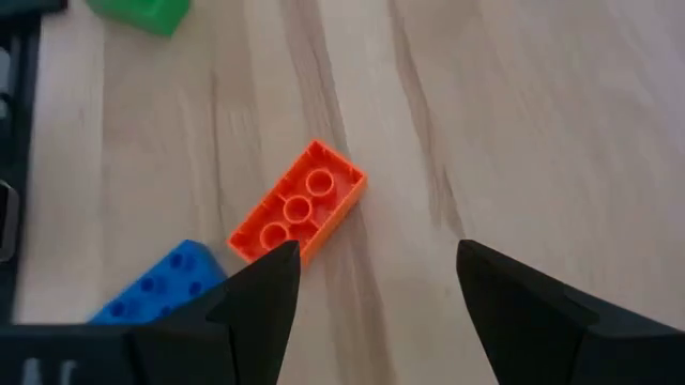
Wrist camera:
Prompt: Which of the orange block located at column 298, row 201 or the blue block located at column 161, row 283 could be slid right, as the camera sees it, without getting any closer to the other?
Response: the orange block

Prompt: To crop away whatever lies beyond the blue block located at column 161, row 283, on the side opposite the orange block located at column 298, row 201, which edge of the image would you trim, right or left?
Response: left

